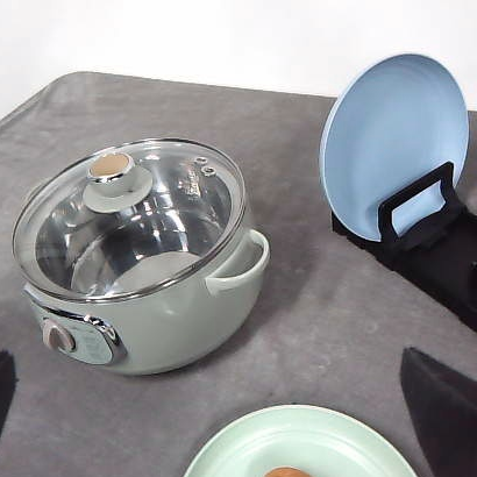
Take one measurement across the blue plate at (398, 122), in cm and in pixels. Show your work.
Real size ≈ 19.3 cm
Edge pixels: (325, 191), (460, 89)
Apparent size = √((460 − 325)² + (191 − 89)²) = 169 px
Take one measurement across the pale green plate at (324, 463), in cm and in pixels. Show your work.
Real size ≈ 17.5 cm
Edge pixels: (191, 463), (407, 463)
Apparent size = 407 − 191 = 216 px
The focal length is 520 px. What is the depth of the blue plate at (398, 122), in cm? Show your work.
Depth = focal length × real size ÷ apparent size = 520 × 19.3 ÷ 169 = 59.4 cm
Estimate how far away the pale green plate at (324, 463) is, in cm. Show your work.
Depth = focal length × real size ÷ apparent size = 520 × 17.5 ÷ 216 = 42.1 cm
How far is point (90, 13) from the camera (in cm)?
101.3
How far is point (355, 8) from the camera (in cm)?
76.3
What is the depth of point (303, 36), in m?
0.830
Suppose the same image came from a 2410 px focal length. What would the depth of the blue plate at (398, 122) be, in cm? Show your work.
Depth = focal length × real size ÷ apparent size = 2410 × 19.3 ÷ 169 = 275.2 cm
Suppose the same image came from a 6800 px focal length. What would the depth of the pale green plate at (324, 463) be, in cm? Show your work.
Depth = focal length × real size ÷ apparent size = 6800 × 17.5 ÷ 216 = 550.9 cm
